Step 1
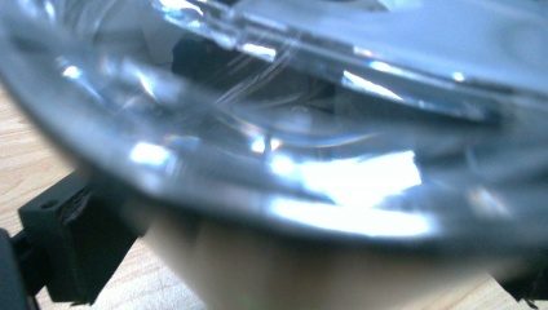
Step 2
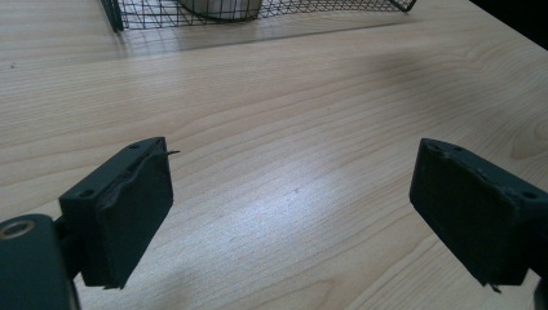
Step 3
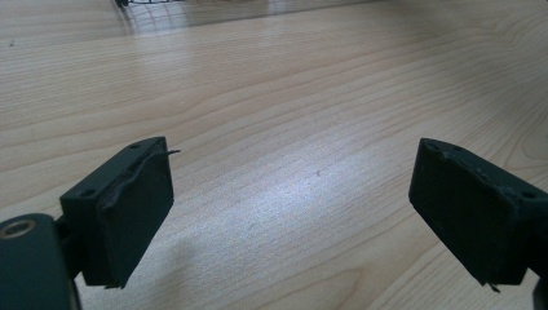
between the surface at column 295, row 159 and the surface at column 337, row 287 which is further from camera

the surface at column 295, row 159

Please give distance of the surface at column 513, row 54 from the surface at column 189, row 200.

35.5 cm

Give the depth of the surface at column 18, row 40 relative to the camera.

17.5 cm

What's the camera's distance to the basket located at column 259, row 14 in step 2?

29.0 cm

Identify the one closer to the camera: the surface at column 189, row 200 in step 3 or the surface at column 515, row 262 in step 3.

the surface at column 515, row 262 in step 3

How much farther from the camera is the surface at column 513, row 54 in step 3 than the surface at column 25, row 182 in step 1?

9.8 cm

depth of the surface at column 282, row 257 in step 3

13.4 cm

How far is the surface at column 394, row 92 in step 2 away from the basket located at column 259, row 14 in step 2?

15.8 cm

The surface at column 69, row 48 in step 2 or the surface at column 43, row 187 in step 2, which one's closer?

the surface at column 43, row 187 in step 2

